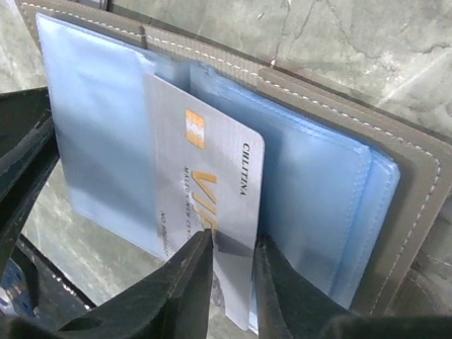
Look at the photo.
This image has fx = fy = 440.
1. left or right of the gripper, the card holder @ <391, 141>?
Right.
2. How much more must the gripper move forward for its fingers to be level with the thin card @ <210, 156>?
1.4cm.
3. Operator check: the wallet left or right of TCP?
Right.
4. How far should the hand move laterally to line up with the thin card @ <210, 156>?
0.6cm left.
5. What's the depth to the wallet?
11.5cm.
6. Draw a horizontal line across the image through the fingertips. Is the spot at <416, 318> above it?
No.
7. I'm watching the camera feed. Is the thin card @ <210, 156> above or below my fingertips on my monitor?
Above.
